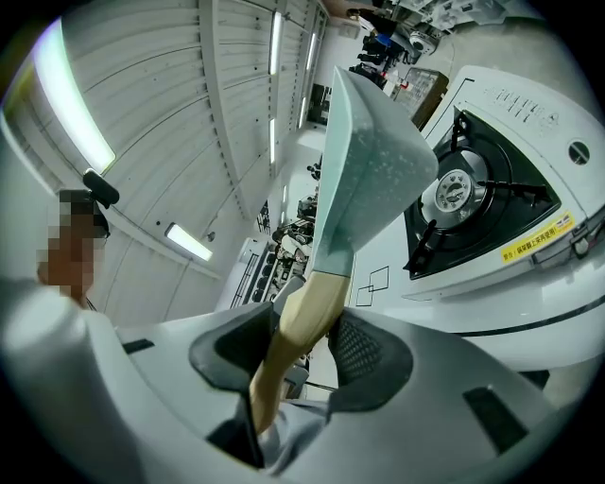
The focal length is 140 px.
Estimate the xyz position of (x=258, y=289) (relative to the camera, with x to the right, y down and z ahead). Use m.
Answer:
(-1.024, 1.240, 3.151)

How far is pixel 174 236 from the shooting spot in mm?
1416

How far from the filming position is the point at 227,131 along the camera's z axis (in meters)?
1.848

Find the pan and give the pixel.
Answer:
(365, 152)

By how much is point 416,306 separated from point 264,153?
4584 millimetres

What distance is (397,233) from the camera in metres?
0.381

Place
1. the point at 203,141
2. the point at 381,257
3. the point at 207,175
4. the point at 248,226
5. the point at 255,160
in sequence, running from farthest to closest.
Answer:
the point at 248,226 → the point at 255,160 → the point at 207,175 → the point at 203,141 → the point at 381,257

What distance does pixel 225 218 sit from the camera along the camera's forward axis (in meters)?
3.167

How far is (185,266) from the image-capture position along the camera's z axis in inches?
83.18

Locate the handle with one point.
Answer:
[298, 322]

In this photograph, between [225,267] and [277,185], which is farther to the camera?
[277,185]

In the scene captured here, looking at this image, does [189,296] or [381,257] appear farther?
[189,296]

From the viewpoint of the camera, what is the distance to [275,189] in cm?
458.8

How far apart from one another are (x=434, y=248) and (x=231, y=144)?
9.500 feet

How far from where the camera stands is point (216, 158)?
2.153 metres

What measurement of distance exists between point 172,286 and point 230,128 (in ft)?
9.922

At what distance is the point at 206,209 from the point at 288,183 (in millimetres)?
2807

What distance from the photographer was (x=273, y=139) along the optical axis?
10.048ft

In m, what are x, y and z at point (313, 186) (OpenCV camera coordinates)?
(0.357, -1.614, 4.419)
